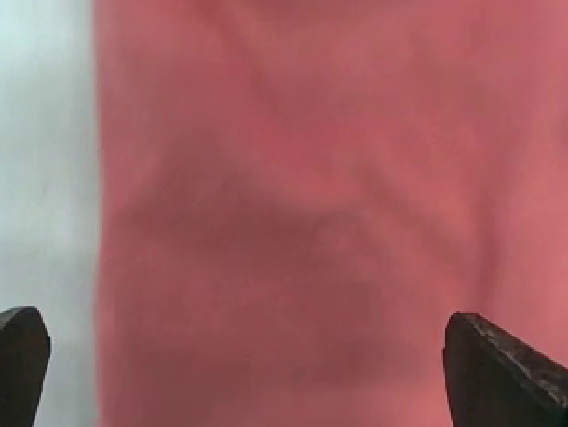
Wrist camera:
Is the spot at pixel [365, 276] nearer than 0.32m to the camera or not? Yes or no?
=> Yes
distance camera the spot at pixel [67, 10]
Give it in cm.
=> 18.8cm
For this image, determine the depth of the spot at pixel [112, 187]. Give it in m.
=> 0.194m
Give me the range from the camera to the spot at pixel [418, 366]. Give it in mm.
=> 200mm
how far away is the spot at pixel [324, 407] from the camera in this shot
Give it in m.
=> 0.202m
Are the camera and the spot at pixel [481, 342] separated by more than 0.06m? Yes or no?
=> Yes
